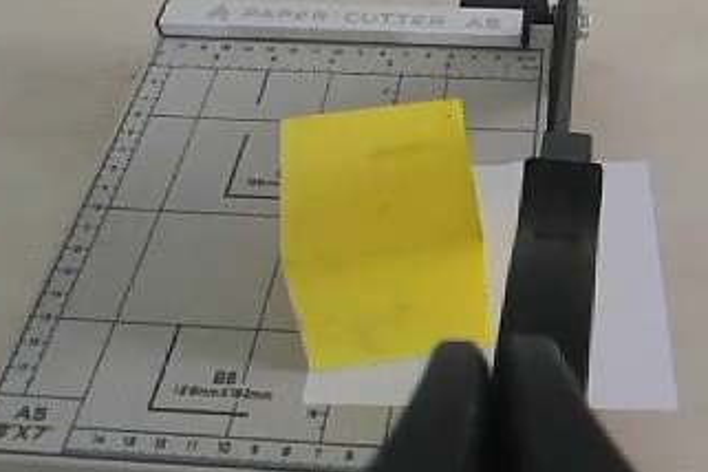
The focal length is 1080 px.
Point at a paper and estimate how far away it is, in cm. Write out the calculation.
Location: (380, 206)
Endpoints: (365, 108), (397, 360)
Apparent size = √((397 - 365)² + (360 - 108)²) = 254 px
Physical size ≈ 8.3 cm
Depth = focal length × physical size / apparent size = 1080 × 8.3 / 254 = 35.3 cm
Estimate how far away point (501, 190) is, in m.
0.414
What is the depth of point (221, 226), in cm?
40.9
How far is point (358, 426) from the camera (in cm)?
34.5
